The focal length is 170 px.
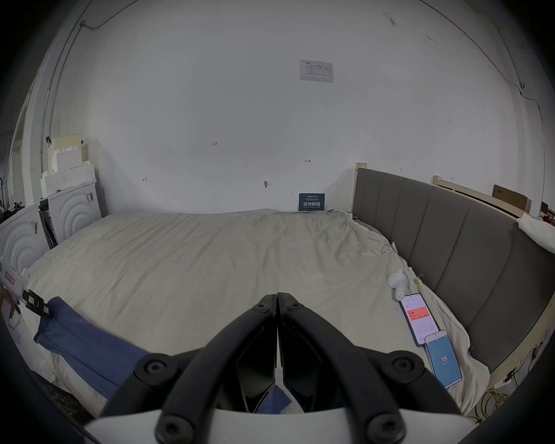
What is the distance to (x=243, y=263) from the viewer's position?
0.583 metres

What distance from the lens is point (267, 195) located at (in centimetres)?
115.4

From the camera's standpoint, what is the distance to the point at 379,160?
1053mm

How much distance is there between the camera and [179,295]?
0.426 m

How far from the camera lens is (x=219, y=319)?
368 millimetres

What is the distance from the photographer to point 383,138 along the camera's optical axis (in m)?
0.993

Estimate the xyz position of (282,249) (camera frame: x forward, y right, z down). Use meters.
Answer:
(0.666, 0.019, 0.108)

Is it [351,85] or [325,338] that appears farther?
[351,85]

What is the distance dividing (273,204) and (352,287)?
2.699ft

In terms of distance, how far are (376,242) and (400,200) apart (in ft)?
0.641

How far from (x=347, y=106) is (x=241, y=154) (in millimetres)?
781

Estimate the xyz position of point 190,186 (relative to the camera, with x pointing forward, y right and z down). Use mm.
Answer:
(1126, -618, -253)

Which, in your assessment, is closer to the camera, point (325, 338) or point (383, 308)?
point (325, 338)

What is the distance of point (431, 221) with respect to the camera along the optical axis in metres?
0.392

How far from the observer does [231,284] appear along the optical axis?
1.597ft

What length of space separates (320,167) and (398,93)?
2.918ft

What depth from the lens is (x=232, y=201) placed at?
116.5cm

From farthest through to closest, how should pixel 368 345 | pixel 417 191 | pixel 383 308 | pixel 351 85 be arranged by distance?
pixel 351 85, pixel 417 191, pixel 383 308, pixel 368 345

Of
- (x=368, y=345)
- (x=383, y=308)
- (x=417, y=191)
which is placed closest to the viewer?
(x=368, y=345)

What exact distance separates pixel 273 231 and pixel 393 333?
64.3cm

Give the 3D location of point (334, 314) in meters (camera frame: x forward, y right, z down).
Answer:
(0.378, 0.140, 0.228)

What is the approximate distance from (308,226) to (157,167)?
3.813 feet

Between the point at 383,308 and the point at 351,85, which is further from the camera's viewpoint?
the point at 351,85
